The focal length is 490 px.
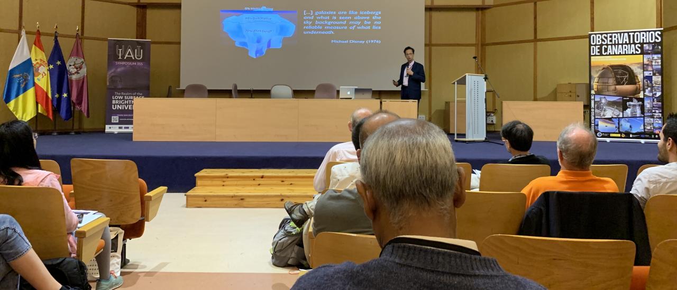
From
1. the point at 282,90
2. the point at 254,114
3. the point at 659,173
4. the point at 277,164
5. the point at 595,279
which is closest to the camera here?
the point at 595,279

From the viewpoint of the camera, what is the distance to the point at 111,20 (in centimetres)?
946

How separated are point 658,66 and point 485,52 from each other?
11.0 feet

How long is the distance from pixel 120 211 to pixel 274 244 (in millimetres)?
872

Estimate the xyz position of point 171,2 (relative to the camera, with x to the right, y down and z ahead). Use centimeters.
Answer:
(-332, -282, 974)

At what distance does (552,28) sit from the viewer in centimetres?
917

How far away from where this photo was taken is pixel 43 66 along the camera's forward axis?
818 centimetres

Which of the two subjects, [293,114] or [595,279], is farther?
[293,114]

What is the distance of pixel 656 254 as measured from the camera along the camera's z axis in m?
1.18

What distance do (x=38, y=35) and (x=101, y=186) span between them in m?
6.80

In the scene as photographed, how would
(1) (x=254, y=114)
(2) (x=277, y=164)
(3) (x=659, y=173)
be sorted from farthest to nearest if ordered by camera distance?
(1) (x=254, y=114)
(2) (x=277, y=164)
(3) (x=659, y=173)

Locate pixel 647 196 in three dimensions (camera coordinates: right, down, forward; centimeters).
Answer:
(132, 22, 209)

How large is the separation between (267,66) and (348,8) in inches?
74.6

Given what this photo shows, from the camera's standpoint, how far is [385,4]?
9336 millimetres

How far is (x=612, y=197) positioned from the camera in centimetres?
160

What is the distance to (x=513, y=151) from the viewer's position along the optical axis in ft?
10.3

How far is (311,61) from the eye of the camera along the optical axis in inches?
369

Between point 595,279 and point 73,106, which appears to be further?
point 73,106

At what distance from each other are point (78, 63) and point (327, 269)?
9.31 m

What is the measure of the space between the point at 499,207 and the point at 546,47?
8370 mm

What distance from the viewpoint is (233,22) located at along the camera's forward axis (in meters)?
9.34

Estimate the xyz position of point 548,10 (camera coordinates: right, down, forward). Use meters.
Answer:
(3.92, -2.51, 9.19)

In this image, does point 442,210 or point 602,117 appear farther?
point 602,117
